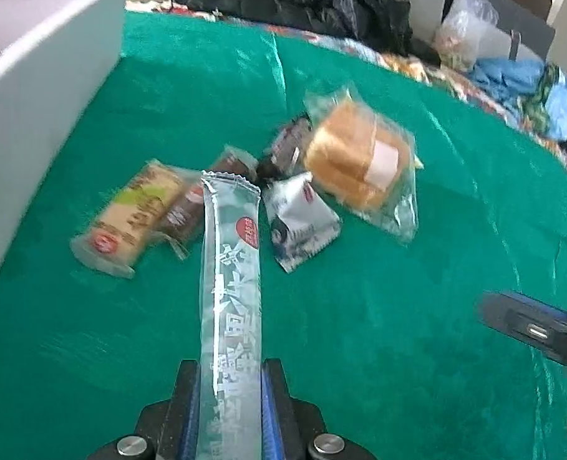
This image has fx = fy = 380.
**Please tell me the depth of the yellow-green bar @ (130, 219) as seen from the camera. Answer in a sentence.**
The yellow-green bar @ (130, 219) appears at a camera distance of 21.0 centimetres.

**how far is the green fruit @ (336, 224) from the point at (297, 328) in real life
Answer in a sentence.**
I can't tell, because I don't see any green fruit.

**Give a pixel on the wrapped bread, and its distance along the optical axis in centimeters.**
(361, 156), 27.9 centimetres

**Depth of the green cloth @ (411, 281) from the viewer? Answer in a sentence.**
Relative to the camera, the green cloth @ (411, 281) sits at a depth of 27.0 centimetres.

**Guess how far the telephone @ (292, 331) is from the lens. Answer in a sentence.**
This photo doesn't show any telephone.

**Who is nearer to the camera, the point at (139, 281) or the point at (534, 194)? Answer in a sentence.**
Of the point at (139, 281) and the point at (534, 194), the shallower in depth is the point at (139, 281).

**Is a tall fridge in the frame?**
No

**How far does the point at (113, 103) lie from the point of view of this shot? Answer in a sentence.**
The image puts the point at (113, 103) at a depth of 31.5 centimetres.

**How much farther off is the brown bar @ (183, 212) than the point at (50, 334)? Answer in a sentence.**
The brown bar @ (183, 212) is more remote from the camera than the point at (50, 334) by 6.1 centimetres.

